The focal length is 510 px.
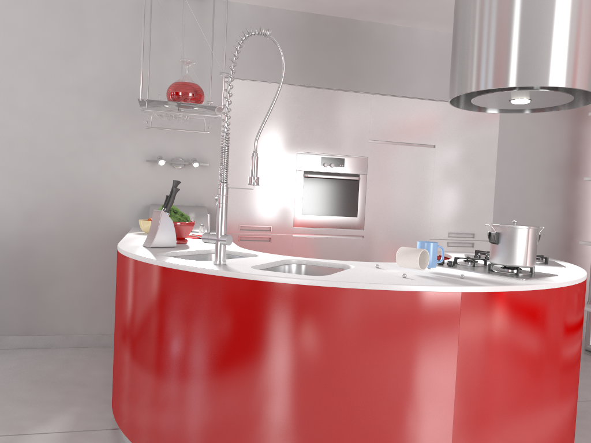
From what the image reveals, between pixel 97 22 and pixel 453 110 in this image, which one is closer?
pixel 97 22

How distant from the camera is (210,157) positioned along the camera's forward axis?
386 centimetres

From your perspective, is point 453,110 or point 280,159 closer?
point 280,159

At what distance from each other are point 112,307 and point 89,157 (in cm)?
110

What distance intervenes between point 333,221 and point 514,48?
223cm

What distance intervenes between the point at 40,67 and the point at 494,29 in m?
2.96

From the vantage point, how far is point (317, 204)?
409 cm

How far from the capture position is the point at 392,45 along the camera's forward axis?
164 inches

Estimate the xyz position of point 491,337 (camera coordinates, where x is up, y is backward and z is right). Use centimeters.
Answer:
(-40, -177, 68)

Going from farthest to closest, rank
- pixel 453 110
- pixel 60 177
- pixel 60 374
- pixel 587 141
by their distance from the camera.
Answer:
1. pixel 587 141
2. pixel 453 110
3. pixel 60 177
4. pixel 60 374

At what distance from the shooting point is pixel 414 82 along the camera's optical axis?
167 inches

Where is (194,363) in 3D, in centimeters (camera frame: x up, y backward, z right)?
(-52, -187, -37)

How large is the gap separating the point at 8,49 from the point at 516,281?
3485mm

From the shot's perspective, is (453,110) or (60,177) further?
(453,110)

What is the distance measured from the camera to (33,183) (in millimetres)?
3570

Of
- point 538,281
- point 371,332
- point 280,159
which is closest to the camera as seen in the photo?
point 371,332

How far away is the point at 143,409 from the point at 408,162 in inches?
117

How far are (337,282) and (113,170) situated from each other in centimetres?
254

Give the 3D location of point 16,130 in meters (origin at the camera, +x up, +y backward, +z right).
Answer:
(0.63, -3.53, -1.92)

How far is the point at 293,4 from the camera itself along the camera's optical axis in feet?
12.6

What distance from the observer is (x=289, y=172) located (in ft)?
13.2

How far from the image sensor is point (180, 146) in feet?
12.5

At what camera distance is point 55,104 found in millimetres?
3577
